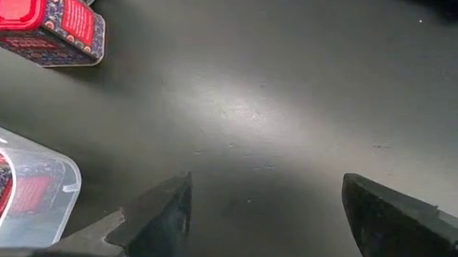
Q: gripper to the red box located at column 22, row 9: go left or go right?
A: left
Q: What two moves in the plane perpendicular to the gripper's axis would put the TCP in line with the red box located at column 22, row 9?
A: left 14.7 cm, then up 6.2 cm
